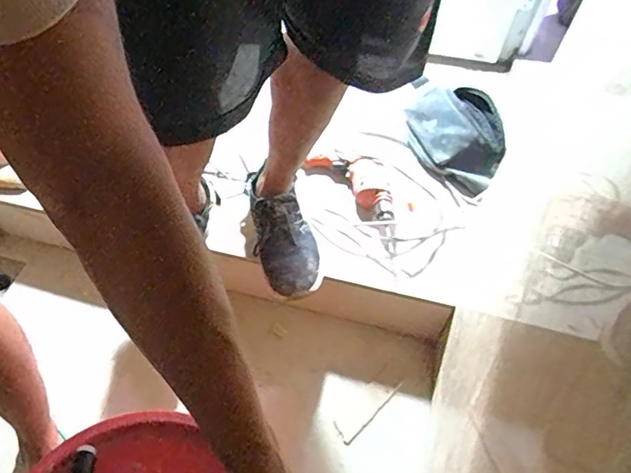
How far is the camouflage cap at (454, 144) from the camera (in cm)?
113.3
